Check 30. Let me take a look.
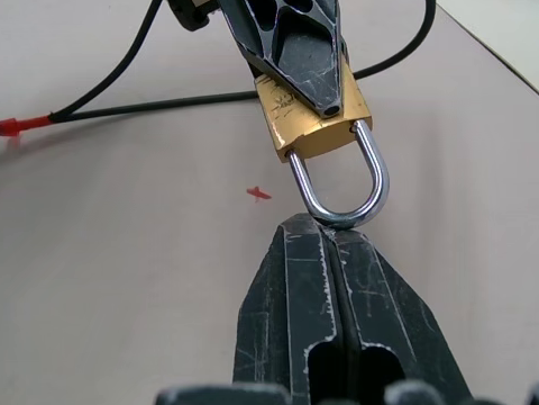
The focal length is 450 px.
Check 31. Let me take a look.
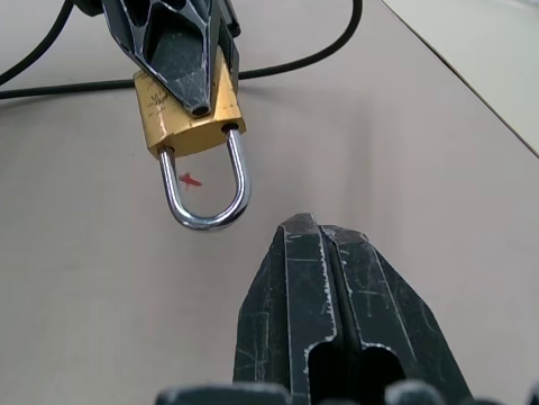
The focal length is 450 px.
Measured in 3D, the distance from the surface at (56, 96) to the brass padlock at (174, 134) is 22.7 centimeters.
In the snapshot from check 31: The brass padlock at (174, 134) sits 10.9 centimeters from the camera.
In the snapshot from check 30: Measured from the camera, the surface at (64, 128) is 29.6 centimeters away.
